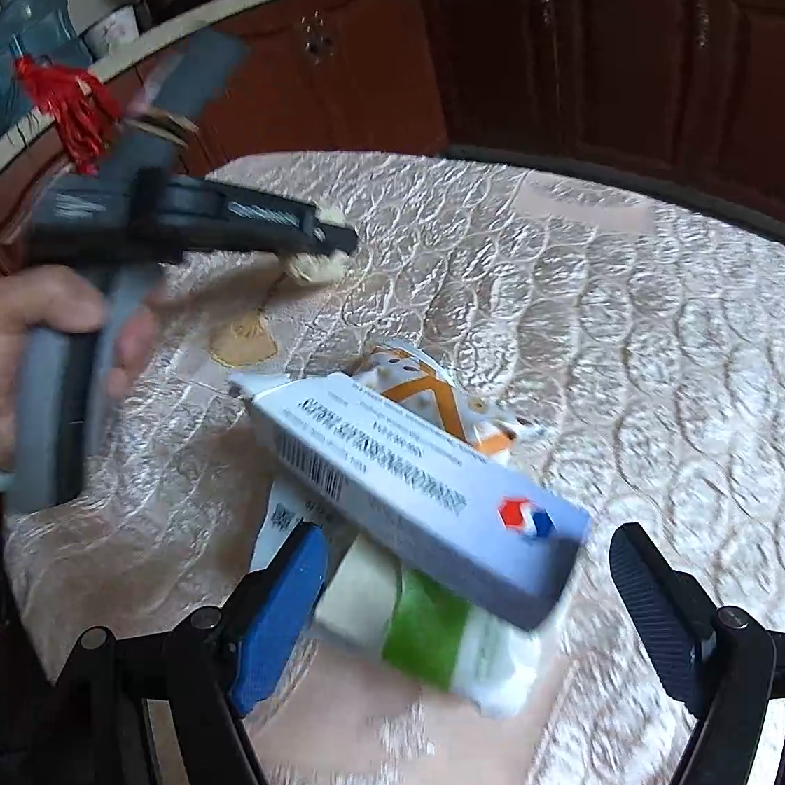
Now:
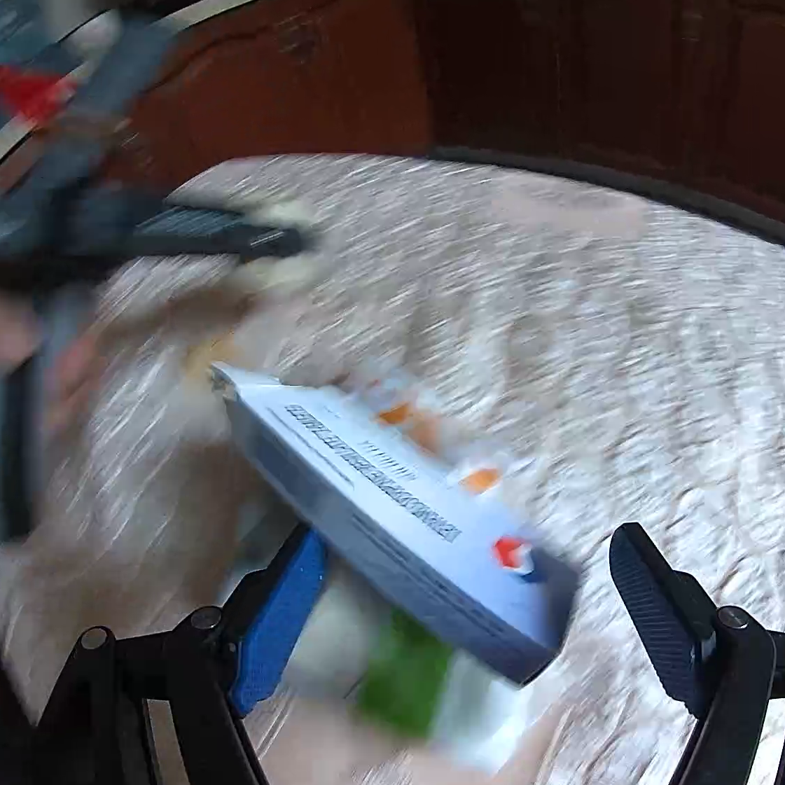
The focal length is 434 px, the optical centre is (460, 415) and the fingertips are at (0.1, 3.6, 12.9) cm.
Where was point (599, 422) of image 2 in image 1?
[605, 399]
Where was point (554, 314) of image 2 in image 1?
[564, 301]
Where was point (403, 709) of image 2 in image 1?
[419, 657]
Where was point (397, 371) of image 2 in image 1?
[417, 350]
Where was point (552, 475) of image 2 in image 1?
[560, 444]
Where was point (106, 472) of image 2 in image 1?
[131, 447]
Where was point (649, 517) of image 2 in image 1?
[650, 486]
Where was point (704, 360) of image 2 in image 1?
[703, 345]
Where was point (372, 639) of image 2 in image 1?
[392, 590]
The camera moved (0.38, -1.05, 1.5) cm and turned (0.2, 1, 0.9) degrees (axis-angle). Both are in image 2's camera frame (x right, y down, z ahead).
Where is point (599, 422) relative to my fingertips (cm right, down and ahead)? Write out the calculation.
Same point in image 1: (605, 399)
Lens distortion: small
Without the rotation = (605, 399) rotated by (-0.2, -1, -0.9) degrees = (596, 398)
Parallax in y = 398 − 422 = -24 px
Pixels from centre = 398 − 415 = -17 px
Depth = (focal length × move down − pixels from centre × move ahead) / parallax = (434 × (-1.05) − (-17) × 1.5) / (-24) = (-455.7 − (-25.5)) / (-24) = -430.2 / (-24) = 17.9 cm
Right of the camera ≈ 5.9 cm
Down from the camera ≈ 0.3 cm
Offset = (right, down, depth) − fingertips = (5.9, 0.3, 17.9) − (0.1, 3.6, 12.9) = (5.8, -3.3, 5.0) cm
Between the fingers? no
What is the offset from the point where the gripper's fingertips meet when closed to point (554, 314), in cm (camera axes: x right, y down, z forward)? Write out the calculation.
Same point in image 1: (564, 301)
Lens distortion: too large to triangulate
Estimated depth ≈ 20.4 cm
Right of the camera ≈ 4.6 cm
Down from the camera ≈ -4.9 cm
Offset = (right, down, depth) − fingertips = (4.6, -4.9, 20.4) − (0.1, 3.6, 12.9) = (4.5, -8.5, 7.5) cm
Between the fingers? no
